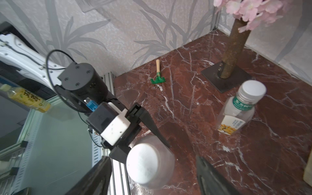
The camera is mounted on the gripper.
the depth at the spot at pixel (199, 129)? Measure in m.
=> approx. 0.404 meters
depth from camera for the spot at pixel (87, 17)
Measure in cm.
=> approx. 51.2 centimeters
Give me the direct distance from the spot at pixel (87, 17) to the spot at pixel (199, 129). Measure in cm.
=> approx. 66.8 centimeters
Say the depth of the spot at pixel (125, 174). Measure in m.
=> approx. 0.393 meters
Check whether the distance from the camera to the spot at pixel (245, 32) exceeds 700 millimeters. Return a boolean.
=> false
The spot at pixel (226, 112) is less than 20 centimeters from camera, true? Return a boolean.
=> false
